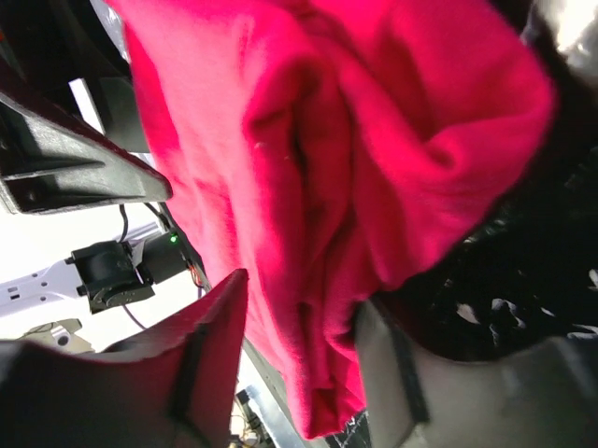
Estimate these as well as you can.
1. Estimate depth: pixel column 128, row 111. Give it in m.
0.239 m from the camera.
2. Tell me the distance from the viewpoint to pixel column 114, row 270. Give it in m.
The depth is 0.471 m.
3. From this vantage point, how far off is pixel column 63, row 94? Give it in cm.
The camera is 23.4 cm from pixel column 63, row 94.
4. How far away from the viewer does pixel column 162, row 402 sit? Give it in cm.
Estimated at 6.0 cm.
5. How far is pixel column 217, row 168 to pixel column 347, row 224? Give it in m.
Estimated: 0.070 m.
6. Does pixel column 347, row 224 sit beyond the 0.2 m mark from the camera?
No
